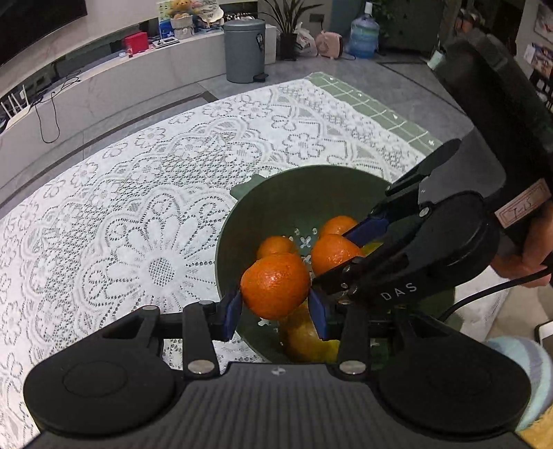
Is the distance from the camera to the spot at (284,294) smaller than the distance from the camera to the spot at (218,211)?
yes
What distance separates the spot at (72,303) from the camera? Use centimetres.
22.6
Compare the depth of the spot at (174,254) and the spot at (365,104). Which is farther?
spot at (365,104)
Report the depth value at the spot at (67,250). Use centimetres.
26.6
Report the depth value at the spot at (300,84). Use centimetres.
52.4
